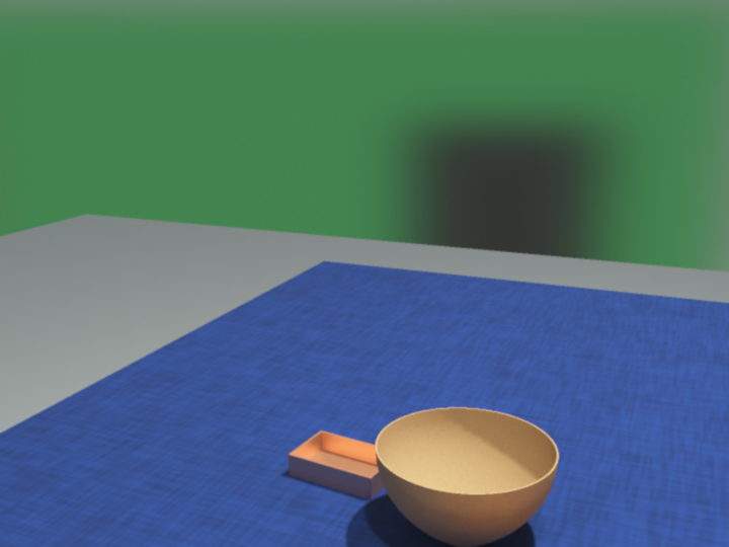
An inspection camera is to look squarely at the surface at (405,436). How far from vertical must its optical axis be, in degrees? 78
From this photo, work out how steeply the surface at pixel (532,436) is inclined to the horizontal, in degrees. 84
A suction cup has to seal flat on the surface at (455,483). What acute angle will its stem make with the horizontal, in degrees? 45
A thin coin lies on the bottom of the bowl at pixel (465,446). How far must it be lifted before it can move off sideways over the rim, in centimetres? 7.0
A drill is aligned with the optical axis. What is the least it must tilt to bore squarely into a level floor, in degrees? 75
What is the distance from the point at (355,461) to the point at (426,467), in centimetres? 8.9
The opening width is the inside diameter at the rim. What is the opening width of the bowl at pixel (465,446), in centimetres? 13.9
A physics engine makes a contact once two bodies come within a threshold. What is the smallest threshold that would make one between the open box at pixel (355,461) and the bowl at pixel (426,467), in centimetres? 3.0
